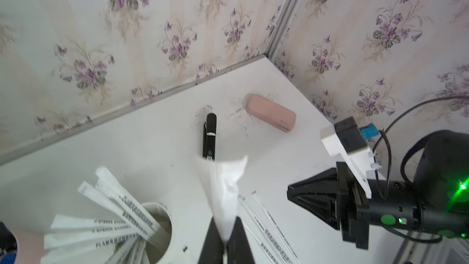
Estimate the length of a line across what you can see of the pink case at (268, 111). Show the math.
Physical span ~ 16.4 cm
Edge pixels: (248, 101), (294, 124)
Span in pixels = sqrt((294 - 248)**2 + (124 - 101)**2) = 51 px
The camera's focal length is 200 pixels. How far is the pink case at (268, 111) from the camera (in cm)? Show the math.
Depth = focal length * physical span / span in pixels = 200 * 16.4 / 51 = 64.3 cm
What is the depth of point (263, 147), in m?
0.60
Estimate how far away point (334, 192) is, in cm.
26.5
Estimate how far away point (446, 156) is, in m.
0.20
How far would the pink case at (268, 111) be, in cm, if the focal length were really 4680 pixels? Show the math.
Depth = focal length * physical span / span in pixels = 4680 * 16.4 / 51 = 1504.9 cm
